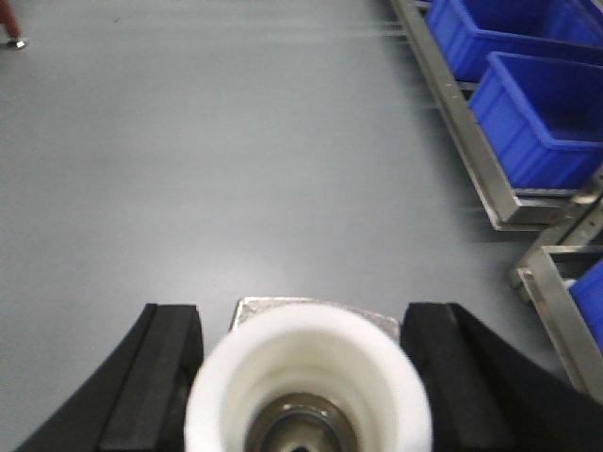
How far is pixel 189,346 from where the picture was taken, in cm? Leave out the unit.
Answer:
11.0
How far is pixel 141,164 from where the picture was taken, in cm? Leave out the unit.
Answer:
154.5
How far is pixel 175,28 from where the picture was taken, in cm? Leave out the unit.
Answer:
203.9
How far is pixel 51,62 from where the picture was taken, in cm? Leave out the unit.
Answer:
183.3
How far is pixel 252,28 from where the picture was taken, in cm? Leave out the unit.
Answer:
208.7
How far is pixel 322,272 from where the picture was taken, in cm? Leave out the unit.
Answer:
134.5
